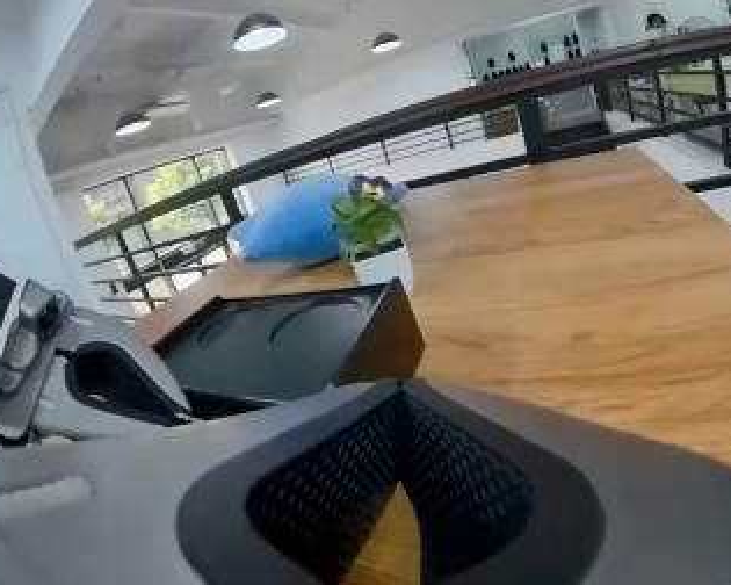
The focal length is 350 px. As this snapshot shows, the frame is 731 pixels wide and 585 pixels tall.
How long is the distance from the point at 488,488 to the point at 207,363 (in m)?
0.30

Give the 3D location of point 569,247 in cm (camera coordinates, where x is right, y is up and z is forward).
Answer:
(25.8, 4.9, 39.8)

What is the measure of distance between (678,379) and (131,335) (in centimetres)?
39.3

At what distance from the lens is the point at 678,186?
400mm

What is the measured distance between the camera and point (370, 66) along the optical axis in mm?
5232

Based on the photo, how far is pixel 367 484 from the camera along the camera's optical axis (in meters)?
0.10

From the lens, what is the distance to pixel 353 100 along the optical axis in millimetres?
5595

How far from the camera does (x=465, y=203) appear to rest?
695 mm

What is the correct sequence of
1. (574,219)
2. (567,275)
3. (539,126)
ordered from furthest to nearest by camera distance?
(539,126) > (574,219) > (567,275)

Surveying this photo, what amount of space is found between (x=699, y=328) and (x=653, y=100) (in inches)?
164.85

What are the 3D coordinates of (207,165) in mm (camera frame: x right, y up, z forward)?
(-2872, 2141, 5802)

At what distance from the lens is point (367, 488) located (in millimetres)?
96

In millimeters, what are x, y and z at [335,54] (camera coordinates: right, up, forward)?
(-637, 4128, 5278)

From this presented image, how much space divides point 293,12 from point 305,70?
50.79 inches

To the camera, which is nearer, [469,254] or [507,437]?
[507,437]

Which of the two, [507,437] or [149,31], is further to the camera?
[149,31]

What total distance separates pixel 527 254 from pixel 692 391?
0.27 m

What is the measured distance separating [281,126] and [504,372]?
7008 millimetres

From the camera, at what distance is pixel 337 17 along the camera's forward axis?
4.83 m

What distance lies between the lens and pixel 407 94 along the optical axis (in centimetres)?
529.4

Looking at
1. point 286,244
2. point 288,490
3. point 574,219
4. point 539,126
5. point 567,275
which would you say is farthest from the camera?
point 539,126

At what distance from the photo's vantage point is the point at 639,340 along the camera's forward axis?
23.9cm

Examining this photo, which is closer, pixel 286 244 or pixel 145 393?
pixel 145 393
